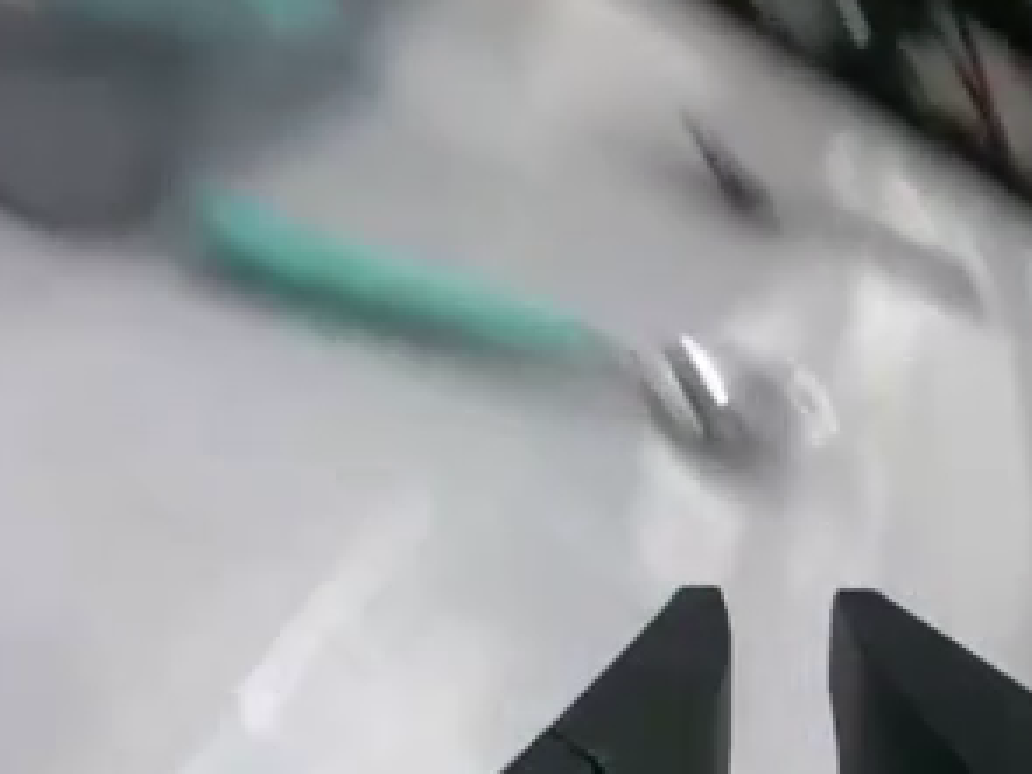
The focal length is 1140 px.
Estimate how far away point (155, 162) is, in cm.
29.2
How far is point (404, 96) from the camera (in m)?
0.379
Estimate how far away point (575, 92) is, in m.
0.443
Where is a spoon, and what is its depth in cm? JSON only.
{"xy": [736, 408], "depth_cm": 34.3}
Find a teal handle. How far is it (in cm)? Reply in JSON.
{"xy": [288, 257], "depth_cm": 28.7}
